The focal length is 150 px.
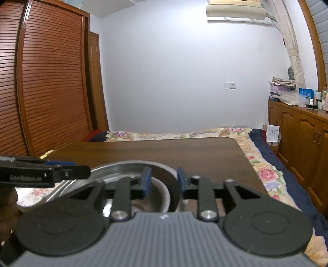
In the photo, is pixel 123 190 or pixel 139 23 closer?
pixel 123 190

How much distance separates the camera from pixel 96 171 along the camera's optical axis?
18.6 cm

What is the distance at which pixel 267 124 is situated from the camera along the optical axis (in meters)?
1.683

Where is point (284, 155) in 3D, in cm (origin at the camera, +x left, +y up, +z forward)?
(-137.7, -23.3, 135.9)

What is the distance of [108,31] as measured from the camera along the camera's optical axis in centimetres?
200.3

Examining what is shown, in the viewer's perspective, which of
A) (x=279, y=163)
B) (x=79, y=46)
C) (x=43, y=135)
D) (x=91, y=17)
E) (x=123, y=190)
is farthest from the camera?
(x=91, y=17)

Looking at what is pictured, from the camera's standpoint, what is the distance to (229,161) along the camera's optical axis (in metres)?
0.315

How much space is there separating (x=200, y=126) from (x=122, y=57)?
1614mm

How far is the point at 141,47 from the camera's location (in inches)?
78.10

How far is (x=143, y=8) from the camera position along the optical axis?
1.763 metres

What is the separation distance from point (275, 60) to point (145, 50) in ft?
6.380

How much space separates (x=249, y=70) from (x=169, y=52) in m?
1.155

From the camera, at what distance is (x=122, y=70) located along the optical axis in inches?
85.02

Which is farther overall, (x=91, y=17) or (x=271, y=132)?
(x=91, y=17)

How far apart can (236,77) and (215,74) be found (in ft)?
0.990

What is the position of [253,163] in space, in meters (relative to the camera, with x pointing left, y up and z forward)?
(-0.504, -0.163, 0.757)

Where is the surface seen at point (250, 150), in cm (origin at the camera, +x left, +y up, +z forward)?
(-57.9, -10.1, 91.4)

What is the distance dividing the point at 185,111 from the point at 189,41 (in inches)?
39.99

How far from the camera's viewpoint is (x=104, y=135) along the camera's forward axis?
55.64 inches

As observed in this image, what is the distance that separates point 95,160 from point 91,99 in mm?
1137

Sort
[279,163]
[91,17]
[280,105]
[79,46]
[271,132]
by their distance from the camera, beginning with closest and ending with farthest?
1. [279,163]
2. [79,46]
3. [280,105]
4. [271,132]
5. [91,17]

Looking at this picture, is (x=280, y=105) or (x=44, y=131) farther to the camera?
(x=280, y=105)

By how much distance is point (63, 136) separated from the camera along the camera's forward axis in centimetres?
102.2
